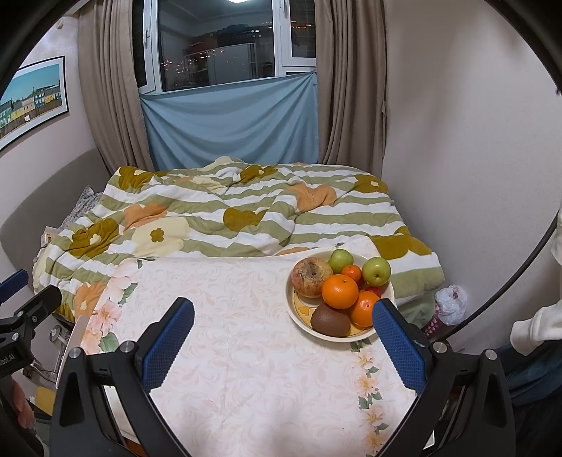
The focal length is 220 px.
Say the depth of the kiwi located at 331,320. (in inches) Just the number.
12.0

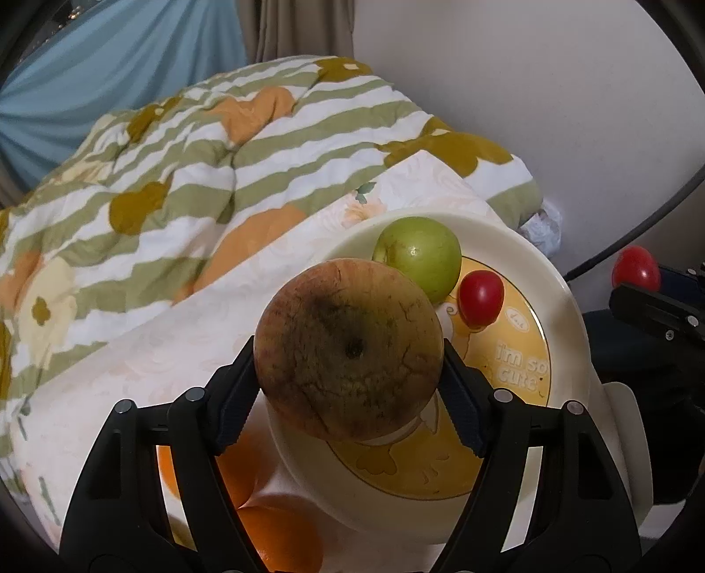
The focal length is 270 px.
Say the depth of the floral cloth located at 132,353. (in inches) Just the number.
5.9

